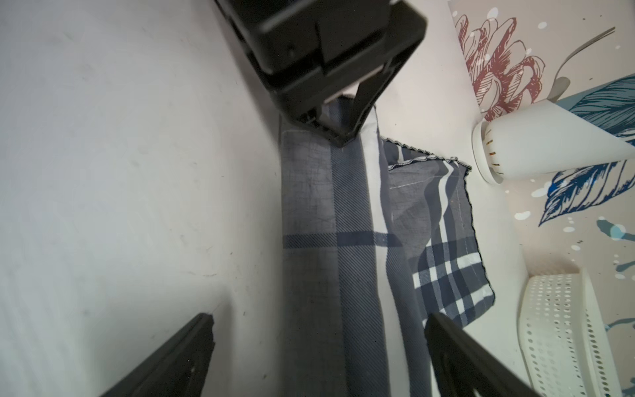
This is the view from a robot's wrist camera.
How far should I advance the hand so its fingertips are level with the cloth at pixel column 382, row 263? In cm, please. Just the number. 4.1
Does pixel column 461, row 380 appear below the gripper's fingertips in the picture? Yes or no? yes
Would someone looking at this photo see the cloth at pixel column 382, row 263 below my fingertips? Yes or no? no
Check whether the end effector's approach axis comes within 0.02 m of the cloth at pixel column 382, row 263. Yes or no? no
